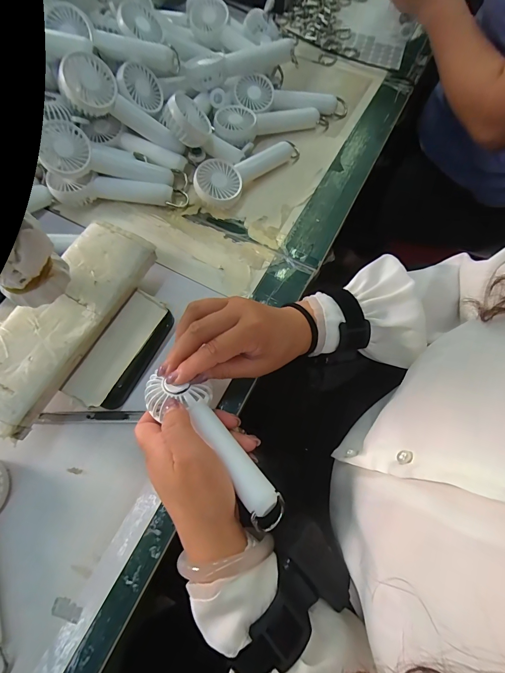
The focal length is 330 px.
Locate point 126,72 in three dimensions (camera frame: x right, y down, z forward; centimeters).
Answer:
(-15.4, -32.2, 39.6)

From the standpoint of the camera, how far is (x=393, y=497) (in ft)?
0.686

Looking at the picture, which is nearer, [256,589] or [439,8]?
[256,589]

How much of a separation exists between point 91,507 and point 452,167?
739 millimetres

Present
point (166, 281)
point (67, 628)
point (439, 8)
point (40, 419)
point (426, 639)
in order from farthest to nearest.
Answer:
point (439, 8) → point (166, 281) → point (40, 419) → point (67, 628) → point (426, 639)

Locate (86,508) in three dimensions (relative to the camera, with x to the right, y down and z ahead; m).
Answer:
(-0.148, 0.153, 0.289)

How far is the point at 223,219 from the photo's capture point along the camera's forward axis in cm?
41.1

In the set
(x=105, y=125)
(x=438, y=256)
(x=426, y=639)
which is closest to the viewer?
(x=426, y=639)

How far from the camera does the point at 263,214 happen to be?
412 millimetres

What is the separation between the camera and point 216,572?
0.697ft

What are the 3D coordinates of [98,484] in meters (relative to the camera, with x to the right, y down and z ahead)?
(-0.141, 0.135, 0.297)

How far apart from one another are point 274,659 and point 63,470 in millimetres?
226

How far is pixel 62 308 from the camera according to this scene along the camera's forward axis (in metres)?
0.305

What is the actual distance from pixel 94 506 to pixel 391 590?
246mm

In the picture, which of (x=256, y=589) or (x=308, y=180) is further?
(x=308, y=180)

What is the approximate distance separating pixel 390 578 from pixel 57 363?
0.945 ft

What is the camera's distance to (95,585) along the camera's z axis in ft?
0.873

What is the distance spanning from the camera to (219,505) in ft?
0.748

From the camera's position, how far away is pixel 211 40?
1.563ft

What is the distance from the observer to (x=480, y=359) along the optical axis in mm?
208

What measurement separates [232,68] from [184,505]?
53.4 centimetres

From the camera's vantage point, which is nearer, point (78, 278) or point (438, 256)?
point (78, 278)

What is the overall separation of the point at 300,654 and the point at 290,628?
0.015 m
